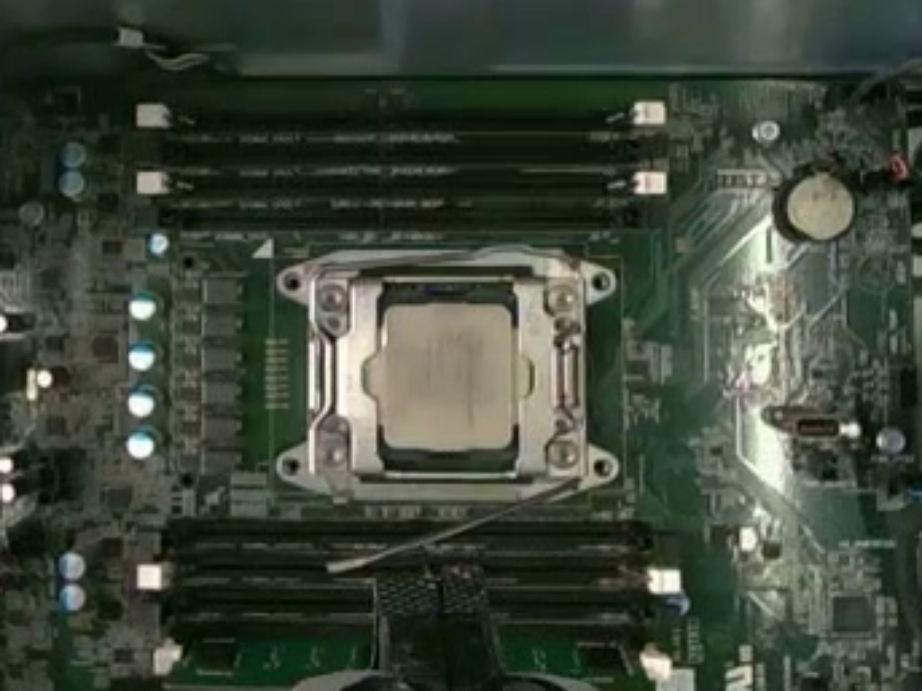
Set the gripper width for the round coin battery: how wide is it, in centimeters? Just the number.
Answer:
2.5
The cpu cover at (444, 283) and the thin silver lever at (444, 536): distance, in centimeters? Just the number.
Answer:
7.5
